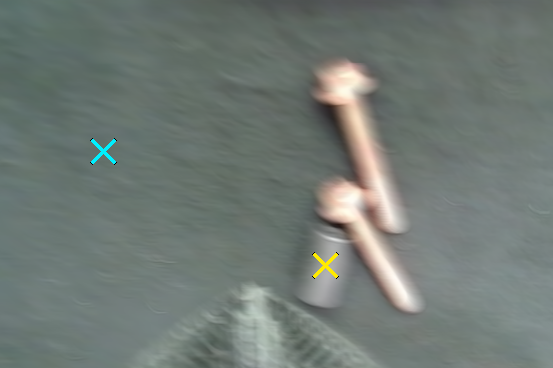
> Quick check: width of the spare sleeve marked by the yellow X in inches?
0.7 inches
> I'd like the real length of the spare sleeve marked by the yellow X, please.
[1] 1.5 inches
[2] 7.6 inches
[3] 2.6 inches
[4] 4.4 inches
[1] 1.5 inches
